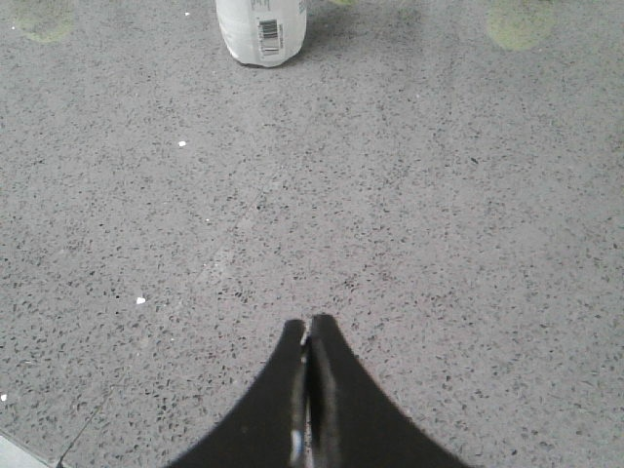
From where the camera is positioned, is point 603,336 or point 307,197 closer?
point 603,336

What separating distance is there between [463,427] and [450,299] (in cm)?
6.8

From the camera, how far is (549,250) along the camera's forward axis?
286mm

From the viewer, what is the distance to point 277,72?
1.364 feet

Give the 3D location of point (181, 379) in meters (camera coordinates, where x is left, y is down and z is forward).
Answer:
(0.065, 0.080, 0.247)

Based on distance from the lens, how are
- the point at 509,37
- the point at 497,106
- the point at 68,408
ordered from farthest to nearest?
the point at 509,37 → the point at 497,106 → the point at 68,408

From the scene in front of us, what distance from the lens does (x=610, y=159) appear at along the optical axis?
1.086ft

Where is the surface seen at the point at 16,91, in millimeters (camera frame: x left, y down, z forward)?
(252, -113, 416)

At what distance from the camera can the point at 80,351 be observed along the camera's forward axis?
26.0 cm

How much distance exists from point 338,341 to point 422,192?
0.237 metres

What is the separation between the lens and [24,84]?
0.422 meters

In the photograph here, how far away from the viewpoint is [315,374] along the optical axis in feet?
0.290

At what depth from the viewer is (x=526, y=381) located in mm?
237

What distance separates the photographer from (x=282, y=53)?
41.2cm

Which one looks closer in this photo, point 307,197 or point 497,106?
point 307,197

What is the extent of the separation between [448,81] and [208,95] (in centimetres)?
19.8

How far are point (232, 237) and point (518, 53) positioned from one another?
0.977 ft

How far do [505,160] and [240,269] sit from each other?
19.7 cm

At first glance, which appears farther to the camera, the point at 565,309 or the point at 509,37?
the point at 509,37

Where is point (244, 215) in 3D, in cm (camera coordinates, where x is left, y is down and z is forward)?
(4.2, -0.4, 31.5)

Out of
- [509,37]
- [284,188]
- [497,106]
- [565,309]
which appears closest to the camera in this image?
[565,309]

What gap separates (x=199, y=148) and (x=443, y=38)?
9.63 inches

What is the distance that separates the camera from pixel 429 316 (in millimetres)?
262
